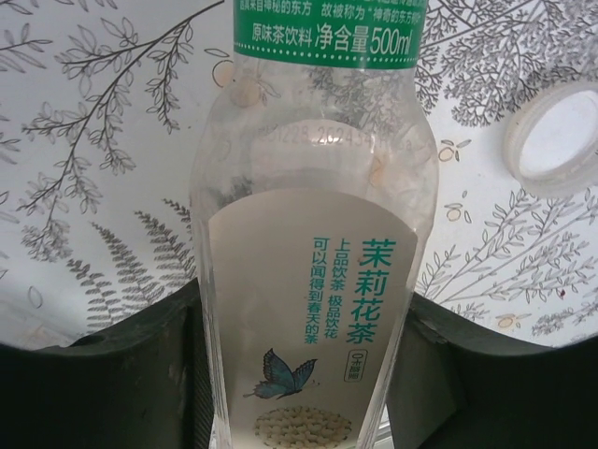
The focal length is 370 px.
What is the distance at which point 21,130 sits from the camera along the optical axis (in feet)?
0.392

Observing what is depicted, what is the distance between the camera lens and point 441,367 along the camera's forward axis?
0.067m

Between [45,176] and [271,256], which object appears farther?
[45,176]

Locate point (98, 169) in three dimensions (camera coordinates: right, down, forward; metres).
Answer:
(-0.070, -0.020, 0.129)

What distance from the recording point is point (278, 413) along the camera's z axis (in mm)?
96

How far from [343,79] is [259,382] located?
0.073m

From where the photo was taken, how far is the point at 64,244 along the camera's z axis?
145mm

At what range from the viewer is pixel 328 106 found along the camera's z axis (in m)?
0.069

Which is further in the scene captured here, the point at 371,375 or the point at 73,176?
the point at 73,176

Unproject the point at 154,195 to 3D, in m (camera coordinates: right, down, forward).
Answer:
(-0.053, -0.011, 0.137)

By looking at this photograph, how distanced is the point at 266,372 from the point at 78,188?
0.320 ft

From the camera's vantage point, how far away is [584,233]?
164 millimetres

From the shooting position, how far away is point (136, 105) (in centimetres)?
11.8

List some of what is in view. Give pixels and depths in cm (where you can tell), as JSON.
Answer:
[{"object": "white cap", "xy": [553, 140], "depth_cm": 13.5}, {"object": "wider clear bottle", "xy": [313, 179]}]

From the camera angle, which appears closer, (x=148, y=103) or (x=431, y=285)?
(x=148, y=103)

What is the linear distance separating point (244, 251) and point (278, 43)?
4.0cm

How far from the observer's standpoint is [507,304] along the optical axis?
0.186 meters

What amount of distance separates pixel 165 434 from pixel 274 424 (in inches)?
1.20
